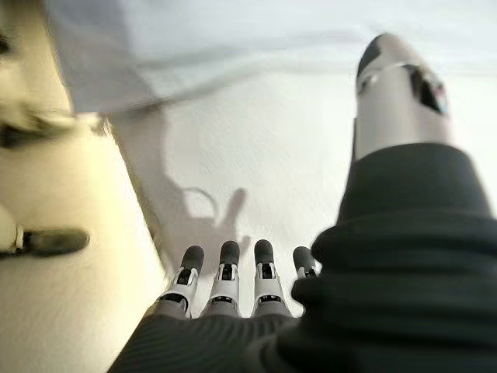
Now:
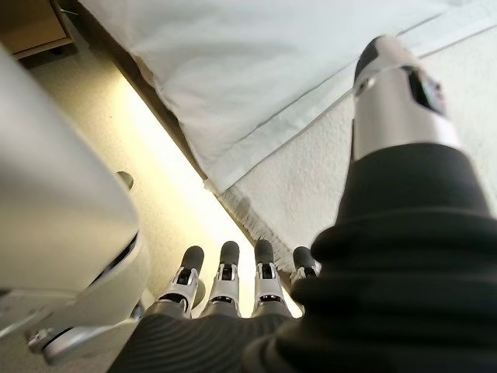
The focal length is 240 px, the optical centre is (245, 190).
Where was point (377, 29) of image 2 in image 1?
[277, 28]
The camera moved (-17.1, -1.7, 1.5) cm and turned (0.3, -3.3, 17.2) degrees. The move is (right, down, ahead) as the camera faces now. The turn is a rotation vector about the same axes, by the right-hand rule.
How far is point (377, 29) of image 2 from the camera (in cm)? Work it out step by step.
Same point in image 1: (277, 28)
Lens distortion: small
With the camera's turn undone = (277, 28) rotated by (-0.3, 3.3, -17.2) degrees = (241, 25)
Disparity in x = 241 - 377 = -136 px
Pixels from centre = 241 - 245 = -4 px
Depth = (focal length · move right - pixels from centre · move ahead) / disparity = (240 · (-17.1) - (-4) · 1.5) / (-136) = (-4104 - (-6)) / (-136) = -4098 / (-136) = 30.1 cm
